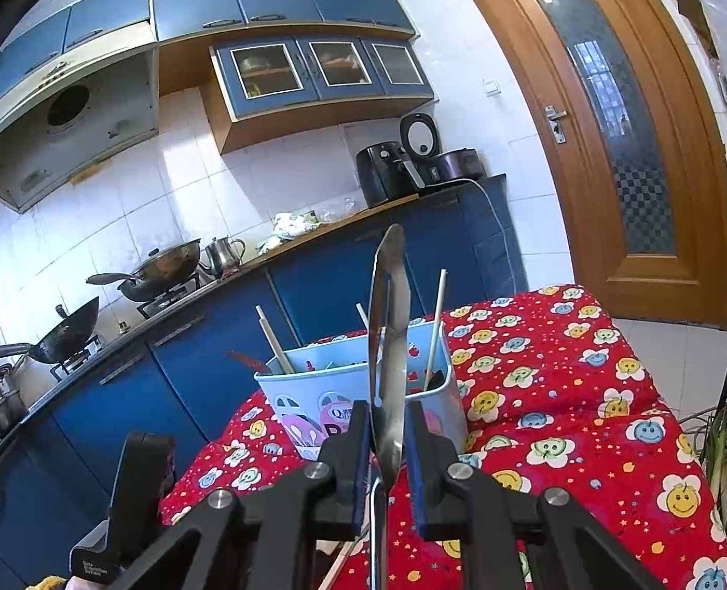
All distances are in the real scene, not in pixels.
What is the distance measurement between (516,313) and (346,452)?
43.8 cm

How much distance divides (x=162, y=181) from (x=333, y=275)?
88.3 centimetres

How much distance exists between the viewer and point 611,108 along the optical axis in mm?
830

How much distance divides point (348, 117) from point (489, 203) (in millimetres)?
818

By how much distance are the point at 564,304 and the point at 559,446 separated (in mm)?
282

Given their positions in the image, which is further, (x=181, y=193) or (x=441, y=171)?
(x=441, y=171)

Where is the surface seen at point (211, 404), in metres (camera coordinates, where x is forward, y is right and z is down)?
(0.755, -0.415, 0.284)

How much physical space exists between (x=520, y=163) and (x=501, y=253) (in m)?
0.471

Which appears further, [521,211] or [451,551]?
[521,211]

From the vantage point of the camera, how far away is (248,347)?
81.7cm

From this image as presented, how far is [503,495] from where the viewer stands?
5.7cm

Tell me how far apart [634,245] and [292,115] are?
61.30 inches

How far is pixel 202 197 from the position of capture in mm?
1187

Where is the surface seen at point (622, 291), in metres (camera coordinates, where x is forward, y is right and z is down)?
(1.120, 1.193, -0.054)

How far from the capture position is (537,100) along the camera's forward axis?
1076mm

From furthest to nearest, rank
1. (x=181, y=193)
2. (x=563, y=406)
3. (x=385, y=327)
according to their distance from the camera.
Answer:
(x=181, y=193) > (x=563, y=406) > (x=385, y=327)

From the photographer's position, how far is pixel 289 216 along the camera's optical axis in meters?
1.010

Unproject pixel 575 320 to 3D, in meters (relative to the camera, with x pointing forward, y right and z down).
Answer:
(0.361, 0.286, 0.027)

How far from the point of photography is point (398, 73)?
135.0cm

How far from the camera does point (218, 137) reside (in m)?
1.153

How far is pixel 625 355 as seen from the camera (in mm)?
252

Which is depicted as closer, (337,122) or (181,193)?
(181,193)

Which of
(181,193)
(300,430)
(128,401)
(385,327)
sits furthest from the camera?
(181,193)
